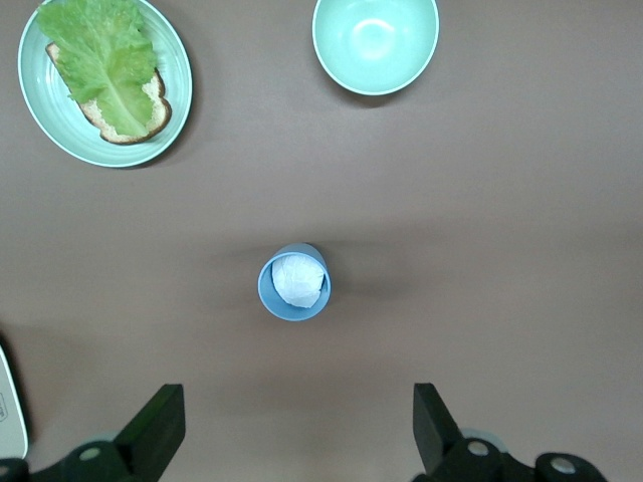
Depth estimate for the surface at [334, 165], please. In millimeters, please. 496 millimeters
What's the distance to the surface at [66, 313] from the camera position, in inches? 21.3 inches
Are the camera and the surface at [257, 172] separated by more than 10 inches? yep
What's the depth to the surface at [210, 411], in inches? 22.7 inches
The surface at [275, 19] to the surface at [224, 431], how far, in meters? 0.571 meters
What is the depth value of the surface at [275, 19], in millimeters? 458 millimeters
